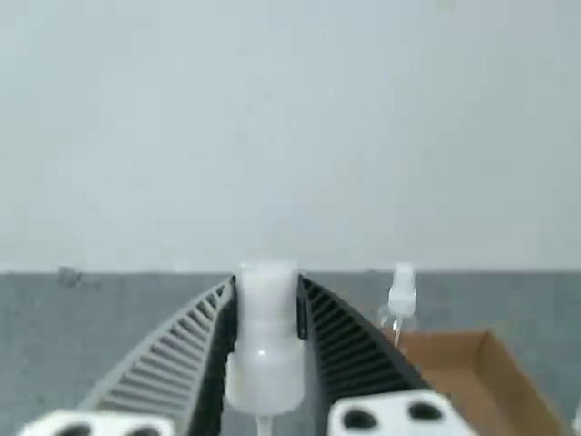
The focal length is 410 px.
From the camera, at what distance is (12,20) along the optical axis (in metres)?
0.489

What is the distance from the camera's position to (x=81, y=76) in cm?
52.8

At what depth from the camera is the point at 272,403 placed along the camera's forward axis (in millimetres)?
131

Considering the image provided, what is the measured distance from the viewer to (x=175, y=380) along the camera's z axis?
0.084 m

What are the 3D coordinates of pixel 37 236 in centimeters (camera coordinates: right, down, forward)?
(-39.3, 2.8, 64.0)

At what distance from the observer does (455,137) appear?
0.591 m

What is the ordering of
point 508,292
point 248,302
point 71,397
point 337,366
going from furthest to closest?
1. point 508,292
2. point 71,397
3. point 248,302
4. point 337,366

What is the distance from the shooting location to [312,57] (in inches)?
20.81

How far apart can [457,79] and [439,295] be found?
0.294 meters

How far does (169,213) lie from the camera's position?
0.636 meters

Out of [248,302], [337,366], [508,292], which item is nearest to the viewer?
[337,366]

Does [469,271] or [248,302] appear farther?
[469,271]

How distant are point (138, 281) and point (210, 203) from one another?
15.5 centimetres

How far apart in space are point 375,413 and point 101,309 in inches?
21.44

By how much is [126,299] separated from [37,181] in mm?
221

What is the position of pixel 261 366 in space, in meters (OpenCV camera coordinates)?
(-0.009, 0.046, 0.128)

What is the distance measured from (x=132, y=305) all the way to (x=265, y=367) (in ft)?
1.567

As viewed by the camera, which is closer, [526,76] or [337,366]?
[337,366]

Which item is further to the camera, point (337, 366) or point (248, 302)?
point (248, 302)

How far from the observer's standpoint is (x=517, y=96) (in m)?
0.554

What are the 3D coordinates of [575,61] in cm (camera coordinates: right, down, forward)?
(36.9, -20.2, 53.1)

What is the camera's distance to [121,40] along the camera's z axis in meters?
0.507
